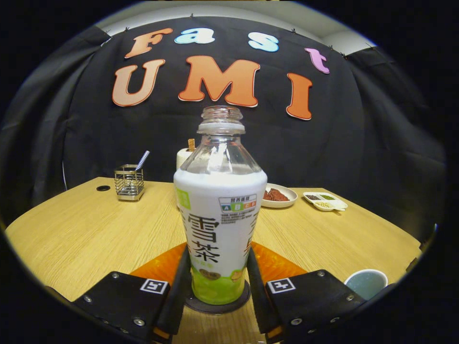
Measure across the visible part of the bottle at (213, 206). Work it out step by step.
True span ≈ 4.8 cm
Edge pixels: (181, 212), (262, 198)
Span in pixels = sqrt((262 - 181)^2 + (212 - 198)^2) = 82 px
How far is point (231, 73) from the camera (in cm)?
56.2
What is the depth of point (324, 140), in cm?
71.6
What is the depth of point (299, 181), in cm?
76.3
